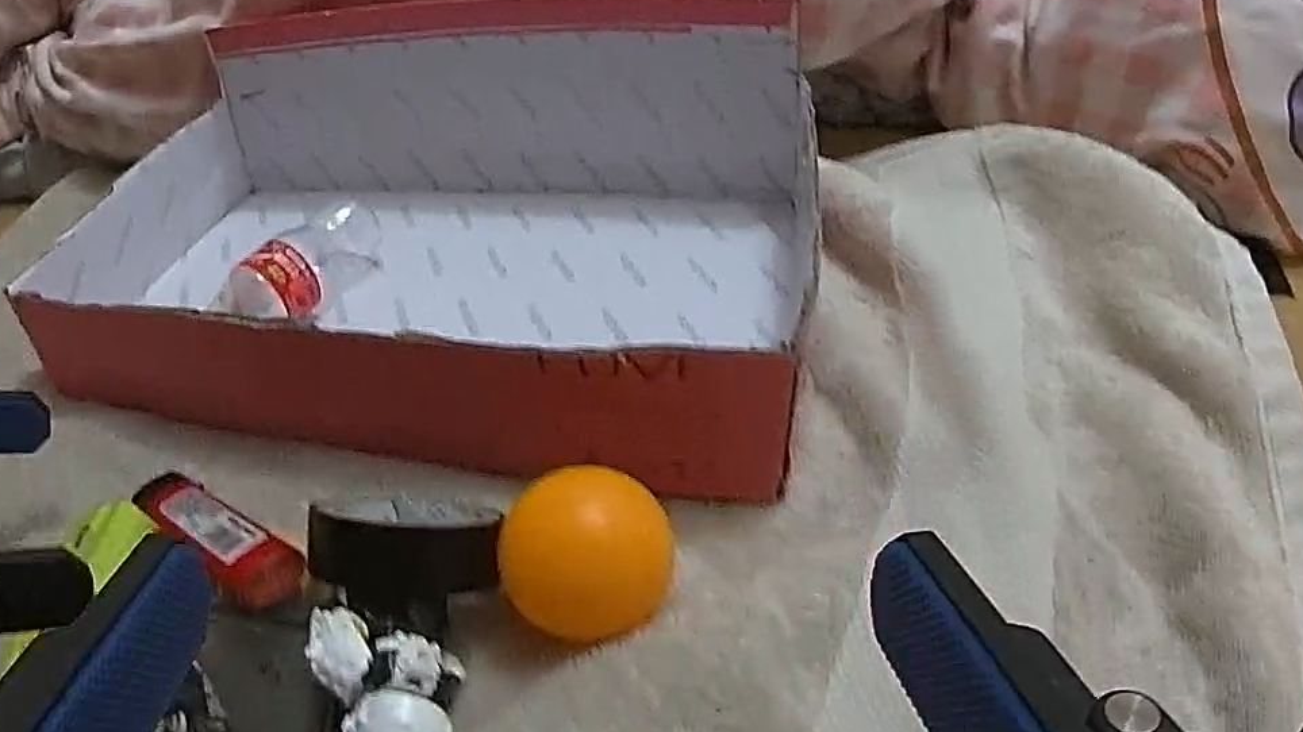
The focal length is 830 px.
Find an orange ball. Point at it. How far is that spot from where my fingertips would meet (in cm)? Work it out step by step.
Where the fingertips would meet: at (551, 531), depth ≈ 12.9 cm
Orange ball: at (583, 544), depth ≈ 17.1 cm
Forward = object depth − fingertip depth = 17.1 − 12.9 = 4.2 cm
Right of the fingertips ≈ 0.7 cm
Down from the fingertips ≈ 1.5 cm
Total distance = √(forward² + right² + down²) = √(4.2² + 0.7² + 1.5²) = 4.5 cm
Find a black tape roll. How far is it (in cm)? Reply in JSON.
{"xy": [395, 557], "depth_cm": 17.4}
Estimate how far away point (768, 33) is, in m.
0.299
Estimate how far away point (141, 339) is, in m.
0.252
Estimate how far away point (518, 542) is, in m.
0.176
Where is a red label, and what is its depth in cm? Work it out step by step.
Location: (275, 265)
Opposite edges: (259, 247), (318, 307)
Size in the image = √((318 − 259)² + (307 − 247)²) = 84 px
Real size ≈ 3.1 cm
Distance from the camera = focal length × real size ÷ size in the image = 830 × 3.1 ÷ 84 = 30.6 cm
